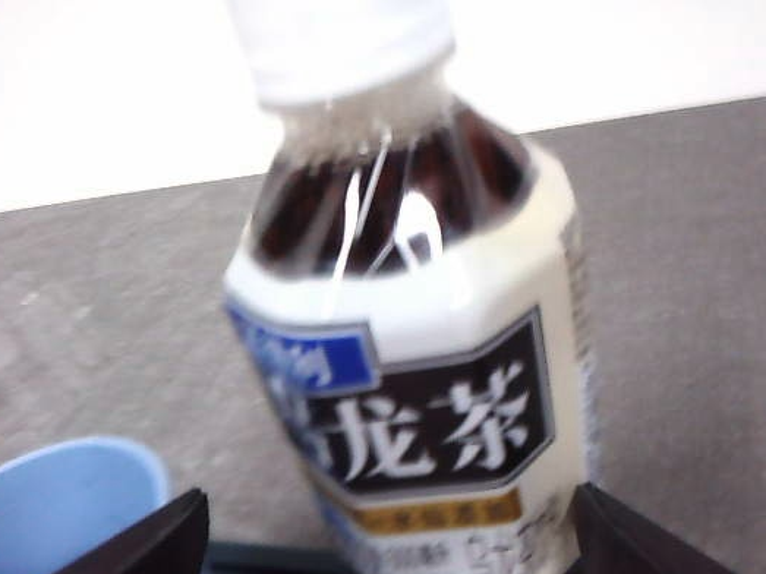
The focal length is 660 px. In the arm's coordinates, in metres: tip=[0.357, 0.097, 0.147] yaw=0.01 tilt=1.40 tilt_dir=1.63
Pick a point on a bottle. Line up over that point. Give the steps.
Bottle: pixel (403, 281)
Where the gripper would land: (396, 508)
Error right in the image: about 0.015 m
Error up in the image: about -0.007 m (measured parallel to the ground, though from here the point appears above the landing spot)
Image right, in the arm's axes = (cos(yaw), sin(yaw)) = (cos(0.01), sin(0.01)) = (1.000, 0.010)
Image up, in the arm's axes = (-sin(yaw), cos(yaw)) = (-0.010, 1.000)
Move = error right * image right + error up * image up = 0.015 * (1.000, 0.010) + (-0.007) * (-0.010, 1.000) = (0.015, -0.007) m
Goal = tip + move = (0.357, 0.097) + (0.015, -0.007) = (0.372, 0.090) m
Length of the move = sqrt(0.015^2 + (-0.007)^2) = 0.017 m
Already lined up (within 0.02 m)? 0.017 < 0.02, so yes
